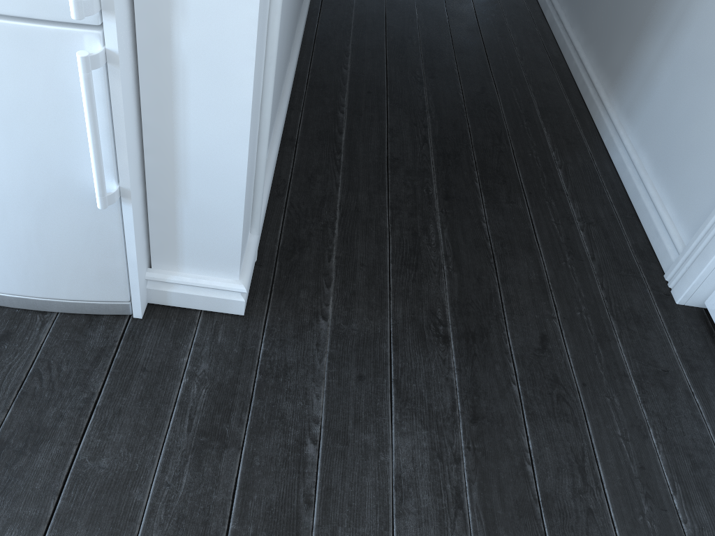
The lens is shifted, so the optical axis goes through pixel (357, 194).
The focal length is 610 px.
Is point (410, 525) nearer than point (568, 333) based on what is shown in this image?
Yes

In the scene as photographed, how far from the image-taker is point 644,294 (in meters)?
1.99

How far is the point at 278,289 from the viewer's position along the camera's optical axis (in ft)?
5.72

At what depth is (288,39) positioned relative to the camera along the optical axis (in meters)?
2.18

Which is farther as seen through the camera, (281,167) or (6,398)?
(281,167)

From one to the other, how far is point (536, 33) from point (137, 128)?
2.66m

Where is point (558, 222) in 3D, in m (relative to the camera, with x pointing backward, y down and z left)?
(-2.19, 0.10, -0.72)

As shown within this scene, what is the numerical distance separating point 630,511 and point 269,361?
93 cm

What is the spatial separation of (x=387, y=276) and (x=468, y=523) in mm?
710

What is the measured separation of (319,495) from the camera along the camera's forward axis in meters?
1.34

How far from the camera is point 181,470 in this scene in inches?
52.2

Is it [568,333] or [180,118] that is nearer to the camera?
[180,118]

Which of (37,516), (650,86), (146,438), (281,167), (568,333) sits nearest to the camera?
(37,516)

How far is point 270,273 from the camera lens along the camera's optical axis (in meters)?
1.78

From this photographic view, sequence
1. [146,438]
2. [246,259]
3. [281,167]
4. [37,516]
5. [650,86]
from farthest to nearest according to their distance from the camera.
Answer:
[650,86]
[281,167]
[246,259]
[146,438]
[37,516]

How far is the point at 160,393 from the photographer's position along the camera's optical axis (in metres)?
1.45

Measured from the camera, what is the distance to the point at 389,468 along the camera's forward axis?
141 centimetres

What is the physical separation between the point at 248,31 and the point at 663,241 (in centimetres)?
165

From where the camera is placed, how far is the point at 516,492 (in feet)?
4.66

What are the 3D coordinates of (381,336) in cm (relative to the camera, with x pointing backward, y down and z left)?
(-169, 39, -7)

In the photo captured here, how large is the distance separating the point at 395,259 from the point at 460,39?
166 centimetres

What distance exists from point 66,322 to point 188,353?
12.5 inches

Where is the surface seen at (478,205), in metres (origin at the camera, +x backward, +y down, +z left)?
(-2.18, 0.04, -0.43)
